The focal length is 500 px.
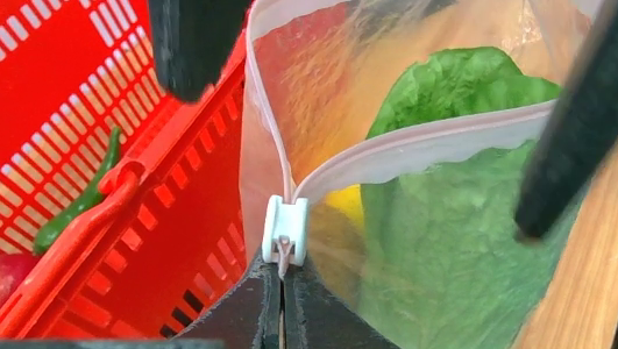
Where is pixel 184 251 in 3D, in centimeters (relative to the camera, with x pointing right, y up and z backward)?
(-8.6, -5.4, -34.2)

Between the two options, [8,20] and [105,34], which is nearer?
[8,20]

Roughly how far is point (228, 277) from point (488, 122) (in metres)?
0.314

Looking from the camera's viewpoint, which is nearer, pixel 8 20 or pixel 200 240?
pixel 200 240

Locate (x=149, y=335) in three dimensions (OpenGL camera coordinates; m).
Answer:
(-0.109, -0.111, -0.336)

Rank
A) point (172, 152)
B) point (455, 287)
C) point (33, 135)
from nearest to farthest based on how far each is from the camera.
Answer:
point (455, 287) → point (172, 152) → point (33, 135)

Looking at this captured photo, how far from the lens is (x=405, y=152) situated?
0.136m

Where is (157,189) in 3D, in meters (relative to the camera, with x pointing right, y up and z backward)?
(-0.090, -0.009, -0.296)

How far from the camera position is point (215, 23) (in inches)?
3.81

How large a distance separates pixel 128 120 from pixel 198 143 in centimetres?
33.4

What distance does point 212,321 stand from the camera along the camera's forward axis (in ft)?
0.280

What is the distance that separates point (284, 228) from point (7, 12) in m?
0.479

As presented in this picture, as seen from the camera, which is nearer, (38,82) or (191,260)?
(191,260)

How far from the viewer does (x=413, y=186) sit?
5.76 inches

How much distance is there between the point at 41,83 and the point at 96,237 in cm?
33.7

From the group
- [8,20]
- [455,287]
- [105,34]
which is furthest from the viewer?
[105,34]

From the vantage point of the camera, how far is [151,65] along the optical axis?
24.61 inches

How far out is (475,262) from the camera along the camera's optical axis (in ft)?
0.557

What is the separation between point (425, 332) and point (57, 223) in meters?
0.471

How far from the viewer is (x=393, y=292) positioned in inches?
6.65

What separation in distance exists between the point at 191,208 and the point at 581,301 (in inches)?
12.48

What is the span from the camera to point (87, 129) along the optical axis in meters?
0.567

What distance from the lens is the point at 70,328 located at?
26.2 centimetres
